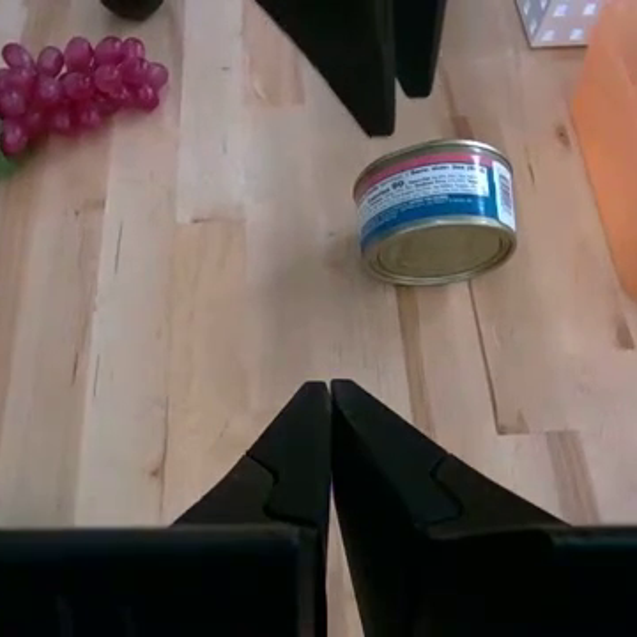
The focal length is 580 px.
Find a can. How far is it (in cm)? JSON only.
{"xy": [434, 191], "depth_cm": 27.4}
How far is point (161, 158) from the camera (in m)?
0.39
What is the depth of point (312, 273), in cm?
34.7
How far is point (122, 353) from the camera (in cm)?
32.8
